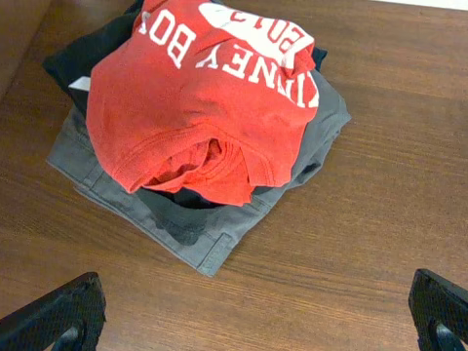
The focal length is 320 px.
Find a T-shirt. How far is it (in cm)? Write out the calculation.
Pixel: (203, 101)
Edge pixels: (91, 87), (314, 113)
Size in the image = √((314 − 91)² + (113 − 87)²) = 225 px
Physical size ≈ 20.8 cm
Depth = focal length × physical size / size in the image = 320 × 20.8 / 225 = 29.6 cm
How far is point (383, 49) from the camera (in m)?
0.435
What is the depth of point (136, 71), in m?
0.285
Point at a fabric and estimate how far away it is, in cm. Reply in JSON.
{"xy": [201, 234], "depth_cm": 33.2}
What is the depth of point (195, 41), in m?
0.302
